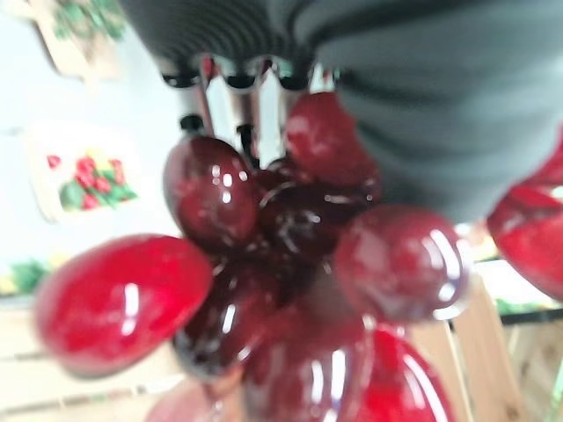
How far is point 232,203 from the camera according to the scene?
0.282 feet

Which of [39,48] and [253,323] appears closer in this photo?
[253,323]

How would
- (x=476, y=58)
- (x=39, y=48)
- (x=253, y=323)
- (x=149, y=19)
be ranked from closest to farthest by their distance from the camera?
(x=476, y=58), (x=149, y=19), (x=253, y=323), (x=39, y=48)

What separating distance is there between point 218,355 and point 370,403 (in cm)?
5.6

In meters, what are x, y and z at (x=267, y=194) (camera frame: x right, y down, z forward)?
(-0.007, -0.011, 0.094)

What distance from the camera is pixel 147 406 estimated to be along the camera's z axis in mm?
432

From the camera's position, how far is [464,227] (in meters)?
0.08

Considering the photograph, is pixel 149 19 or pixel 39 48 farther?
pixel 39 48

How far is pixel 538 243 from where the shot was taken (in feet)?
0.30

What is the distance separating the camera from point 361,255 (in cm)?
6.8

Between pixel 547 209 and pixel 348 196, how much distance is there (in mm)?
66

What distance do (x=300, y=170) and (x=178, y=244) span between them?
4.9 centimetres

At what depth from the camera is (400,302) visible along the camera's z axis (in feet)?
0.21

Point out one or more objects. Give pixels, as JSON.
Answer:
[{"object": "glossy grapes", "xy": [290, 265]}]

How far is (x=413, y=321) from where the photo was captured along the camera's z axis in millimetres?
66

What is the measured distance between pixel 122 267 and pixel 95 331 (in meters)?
0.02

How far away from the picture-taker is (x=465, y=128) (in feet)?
0.17

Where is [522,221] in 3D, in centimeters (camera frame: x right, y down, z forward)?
(7.7, -0.2, 9.0)
